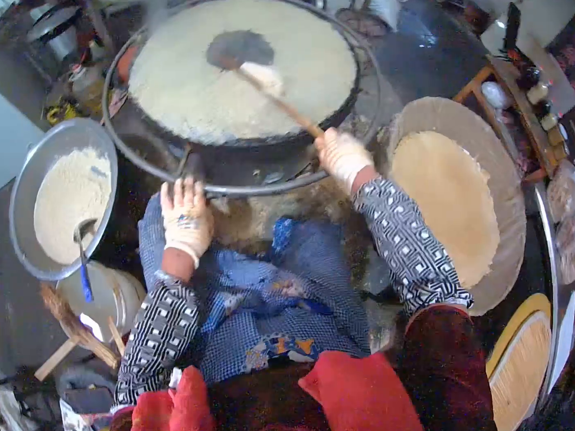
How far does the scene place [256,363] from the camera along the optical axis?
0.325 meters

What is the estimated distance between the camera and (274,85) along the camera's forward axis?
1.603 feet

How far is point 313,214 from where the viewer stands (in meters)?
1.019

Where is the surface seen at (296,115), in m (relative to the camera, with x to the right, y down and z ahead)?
(0.023, -0.213, 0.510)

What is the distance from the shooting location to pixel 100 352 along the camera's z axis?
1.468 feet

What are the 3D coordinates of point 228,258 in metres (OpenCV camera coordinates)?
(-0.137, 0.102, 0.574)

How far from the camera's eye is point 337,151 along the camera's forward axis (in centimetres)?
42.9

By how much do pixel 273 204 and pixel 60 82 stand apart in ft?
4.009

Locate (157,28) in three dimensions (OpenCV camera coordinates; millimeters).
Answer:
(-372, -564, 520)

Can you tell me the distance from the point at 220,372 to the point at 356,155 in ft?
1.370

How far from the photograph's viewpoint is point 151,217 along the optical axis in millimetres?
482

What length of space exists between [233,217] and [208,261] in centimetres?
43.6

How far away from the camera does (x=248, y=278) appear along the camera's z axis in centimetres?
55.1

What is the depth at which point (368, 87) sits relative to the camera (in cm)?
117.2

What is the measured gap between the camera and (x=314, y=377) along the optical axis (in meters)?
0.218

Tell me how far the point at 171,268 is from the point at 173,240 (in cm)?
5.3
